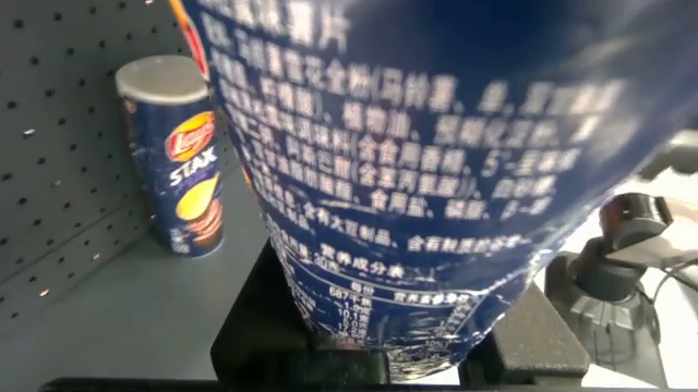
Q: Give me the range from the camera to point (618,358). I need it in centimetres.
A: 37.6 cm
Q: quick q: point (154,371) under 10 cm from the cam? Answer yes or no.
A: No
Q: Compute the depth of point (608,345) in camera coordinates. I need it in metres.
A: 0.386 m
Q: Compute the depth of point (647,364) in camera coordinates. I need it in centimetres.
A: 37.5 cm
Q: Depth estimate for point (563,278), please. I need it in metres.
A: 0.449 m
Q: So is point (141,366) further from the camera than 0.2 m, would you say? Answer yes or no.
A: Yes
